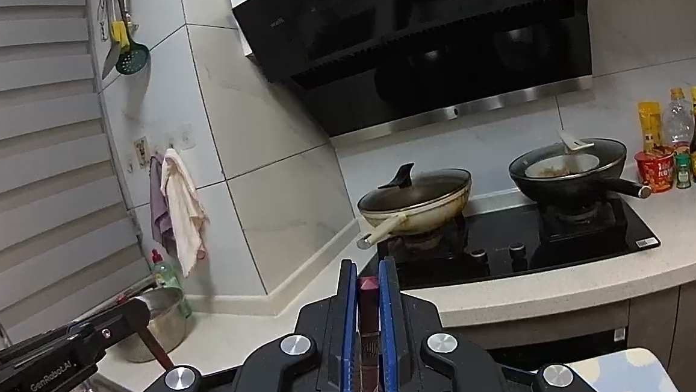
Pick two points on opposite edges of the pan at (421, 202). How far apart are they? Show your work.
Actual size ~ 29.2 cm
Opposite edges: (361, 213), (470, 183)
Size in the image = sqrt((470 - 361)**2 + (213 - 183)**2) = 113 px
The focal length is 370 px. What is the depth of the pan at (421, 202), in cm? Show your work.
Distance = focal length * actual size / size in the image = 370 * 29.2 / 113 = 95.6 cm
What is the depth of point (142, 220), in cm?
100.1
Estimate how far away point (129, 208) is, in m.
1.01
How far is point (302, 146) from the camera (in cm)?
116.7
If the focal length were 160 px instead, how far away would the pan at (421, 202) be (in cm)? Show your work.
Distance = focal length * actual size / size in the image = 160 * 29.2 / 113 = 41.3 cm
